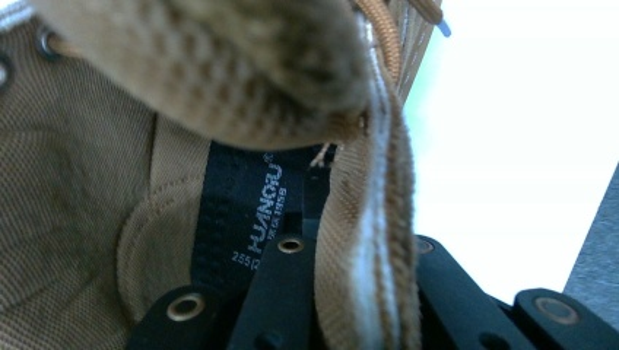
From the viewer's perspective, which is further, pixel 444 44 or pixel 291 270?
pixel 444 44

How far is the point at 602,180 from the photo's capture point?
167 millimetres

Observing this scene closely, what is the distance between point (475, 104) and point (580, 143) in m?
0.06

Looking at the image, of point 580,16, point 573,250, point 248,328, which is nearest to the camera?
point 248,328

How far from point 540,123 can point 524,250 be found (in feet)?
0.23

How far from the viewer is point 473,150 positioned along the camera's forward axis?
17.4 centimetres

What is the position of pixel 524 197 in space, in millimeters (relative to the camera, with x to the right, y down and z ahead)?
(119, 13, 174)

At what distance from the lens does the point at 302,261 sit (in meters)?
0.07

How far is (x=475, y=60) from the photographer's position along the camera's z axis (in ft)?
0.54

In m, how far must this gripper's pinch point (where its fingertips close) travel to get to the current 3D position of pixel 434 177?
0.09

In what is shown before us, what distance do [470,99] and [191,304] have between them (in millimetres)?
167

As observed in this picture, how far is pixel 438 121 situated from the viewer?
6.86 inches

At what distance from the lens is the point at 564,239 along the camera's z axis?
176mm

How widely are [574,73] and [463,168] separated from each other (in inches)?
2.78

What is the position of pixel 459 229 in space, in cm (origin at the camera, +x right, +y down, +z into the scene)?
(8.7, 3.2, 18.3)

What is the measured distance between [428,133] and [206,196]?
127mm

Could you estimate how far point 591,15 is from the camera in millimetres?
154

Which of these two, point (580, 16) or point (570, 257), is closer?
point (580, 16)

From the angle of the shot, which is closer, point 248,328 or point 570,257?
point 248,328

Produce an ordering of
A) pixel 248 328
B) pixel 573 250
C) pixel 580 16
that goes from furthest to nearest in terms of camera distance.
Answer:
pixel 573 250 → pixel 580 16 → pixel 248 328

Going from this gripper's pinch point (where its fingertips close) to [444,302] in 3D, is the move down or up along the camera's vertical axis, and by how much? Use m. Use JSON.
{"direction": "down", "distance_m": 0.017}

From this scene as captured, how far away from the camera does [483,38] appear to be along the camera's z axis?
0.535 ft

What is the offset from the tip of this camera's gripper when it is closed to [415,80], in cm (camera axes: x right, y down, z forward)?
(5.0, -5.8, 6.2)

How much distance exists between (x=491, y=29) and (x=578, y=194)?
101mm

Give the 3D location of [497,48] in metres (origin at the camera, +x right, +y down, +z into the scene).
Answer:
(0.097, -0.065, 0.163)

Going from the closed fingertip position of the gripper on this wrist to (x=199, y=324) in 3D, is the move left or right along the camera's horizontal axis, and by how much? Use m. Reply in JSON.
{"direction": "left", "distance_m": 0.028}

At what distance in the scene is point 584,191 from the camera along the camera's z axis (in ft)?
0.56
